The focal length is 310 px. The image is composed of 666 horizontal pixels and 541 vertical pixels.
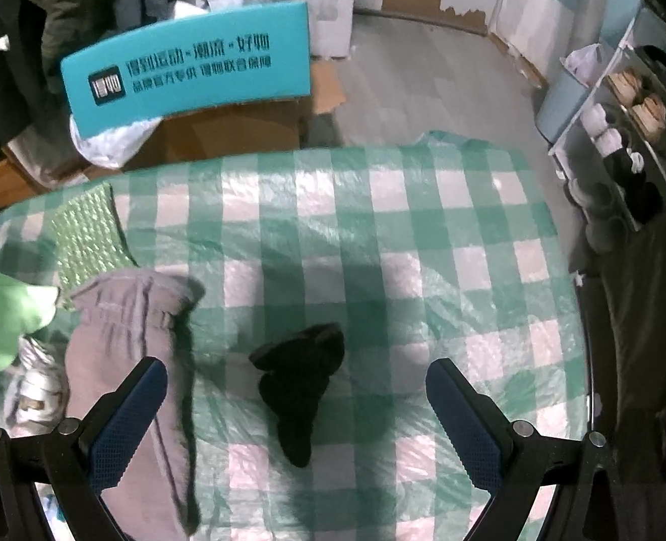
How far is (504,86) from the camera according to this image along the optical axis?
37.35 inches

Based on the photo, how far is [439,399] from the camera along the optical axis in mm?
97

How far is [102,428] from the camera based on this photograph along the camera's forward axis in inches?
2.18

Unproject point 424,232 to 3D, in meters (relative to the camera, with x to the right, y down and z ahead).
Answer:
(0.074, -0.030, 0.241)

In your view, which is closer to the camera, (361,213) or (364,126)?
(361,213)

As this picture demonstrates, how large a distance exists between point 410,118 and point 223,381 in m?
0.854

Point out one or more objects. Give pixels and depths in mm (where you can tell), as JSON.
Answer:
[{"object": "black sock", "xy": [305, 377], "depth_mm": 181}, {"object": "shoe rack", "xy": [633, 120]}, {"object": "grey sock", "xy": [129, 352], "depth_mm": 158}]

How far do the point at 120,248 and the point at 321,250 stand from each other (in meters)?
0.167

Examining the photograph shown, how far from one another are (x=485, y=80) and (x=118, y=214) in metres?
1.280

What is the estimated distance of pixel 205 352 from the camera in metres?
0.209

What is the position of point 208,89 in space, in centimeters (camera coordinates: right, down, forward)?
(-15.4, -23.6, 32.9)

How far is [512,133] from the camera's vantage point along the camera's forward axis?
843 mm

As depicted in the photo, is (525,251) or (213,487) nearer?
(213,487)

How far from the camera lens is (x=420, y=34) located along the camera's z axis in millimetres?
1036

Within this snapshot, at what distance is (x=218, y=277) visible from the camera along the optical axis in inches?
8.87

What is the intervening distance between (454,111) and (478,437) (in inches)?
39.94

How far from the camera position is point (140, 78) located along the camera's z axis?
28.6 centimetres
